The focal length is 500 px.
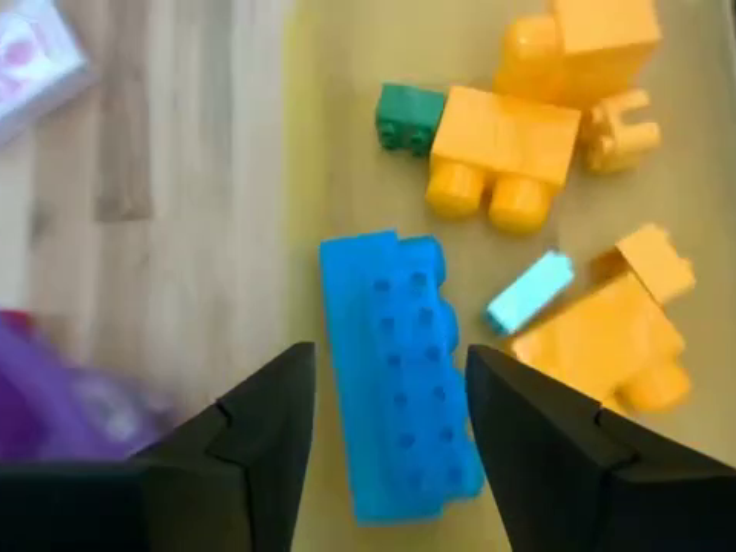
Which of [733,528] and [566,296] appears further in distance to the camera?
[566,296]

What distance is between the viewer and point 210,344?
0.270 metres

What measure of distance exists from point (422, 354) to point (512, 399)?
0.130m

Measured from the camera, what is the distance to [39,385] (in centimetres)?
13.4

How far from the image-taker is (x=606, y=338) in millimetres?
215

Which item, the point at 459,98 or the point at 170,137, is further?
the point at 170,137

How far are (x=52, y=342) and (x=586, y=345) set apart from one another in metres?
0.283

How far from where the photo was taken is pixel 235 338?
26.9cm

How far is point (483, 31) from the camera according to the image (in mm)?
288

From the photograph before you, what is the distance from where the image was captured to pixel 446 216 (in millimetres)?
262

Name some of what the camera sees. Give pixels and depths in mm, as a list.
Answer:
- blue brick (400, 368): 212 mm

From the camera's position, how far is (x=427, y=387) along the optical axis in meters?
0.209

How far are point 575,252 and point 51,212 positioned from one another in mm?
302

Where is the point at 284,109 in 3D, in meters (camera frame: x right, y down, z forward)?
(-0.050, -0.098, 0.293)

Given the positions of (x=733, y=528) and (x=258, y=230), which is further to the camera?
(x=258, y=230)

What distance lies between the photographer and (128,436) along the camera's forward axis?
6.73 inches

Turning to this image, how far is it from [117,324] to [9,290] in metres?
0.076

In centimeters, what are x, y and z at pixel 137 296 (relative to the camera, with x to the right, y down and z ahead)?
(-13.3, 1.2, 28.0)
